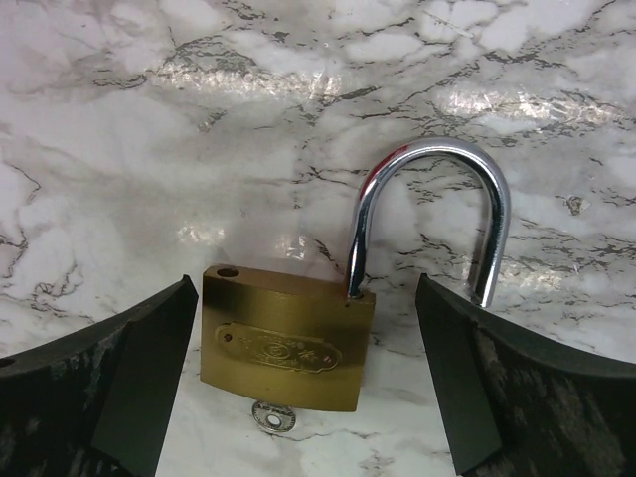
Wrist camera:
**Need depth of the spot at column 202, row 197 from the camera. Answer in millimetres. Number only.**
153

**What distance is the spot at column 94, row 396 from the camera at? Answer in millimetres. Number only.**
84

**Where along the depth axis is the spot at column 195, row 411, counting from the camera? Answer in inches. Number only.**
7.3

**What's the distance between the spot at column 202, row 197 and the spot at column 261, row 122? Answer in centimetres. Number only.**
3.8

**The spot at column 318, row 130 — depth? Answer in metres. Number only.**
0.140

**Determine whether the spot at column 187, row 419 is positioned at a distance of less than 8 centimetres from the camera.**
No.

